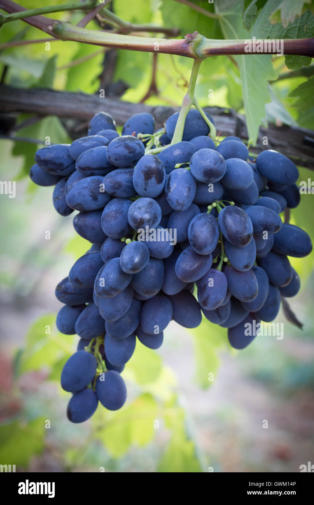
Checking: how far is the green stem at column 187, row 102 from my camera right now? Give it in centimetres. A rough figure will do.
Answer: ~31 cm
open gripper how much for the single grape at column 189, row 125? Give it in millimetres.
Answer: ~19 mm
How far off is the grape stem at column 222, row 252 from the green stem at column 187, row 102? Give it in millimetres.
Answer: ~97 mm
